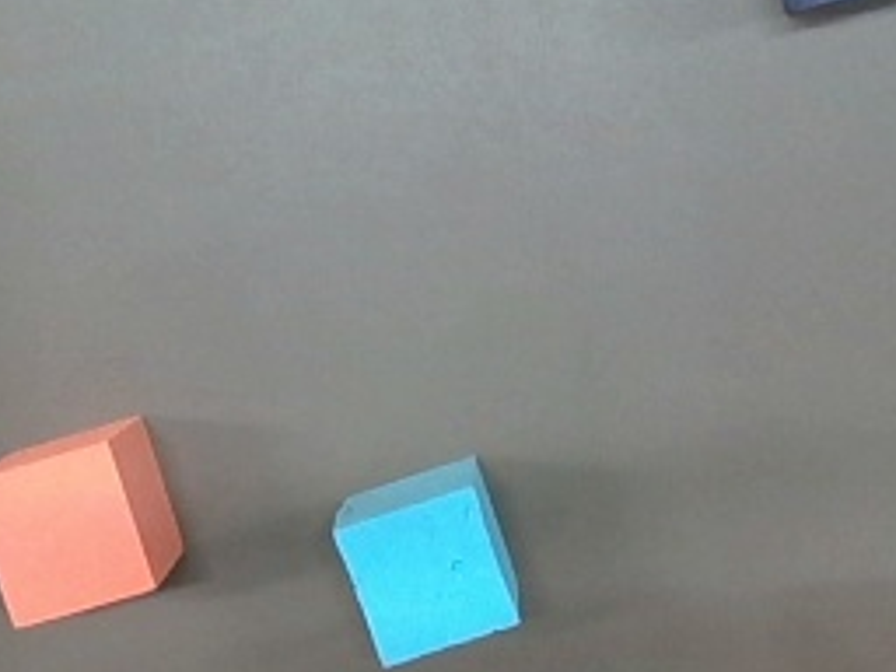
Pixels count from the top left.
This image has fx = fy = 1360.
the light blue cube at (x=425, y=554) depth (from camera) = 20.3 inches
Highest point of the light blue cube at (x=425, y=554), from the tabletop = 2.7 inches
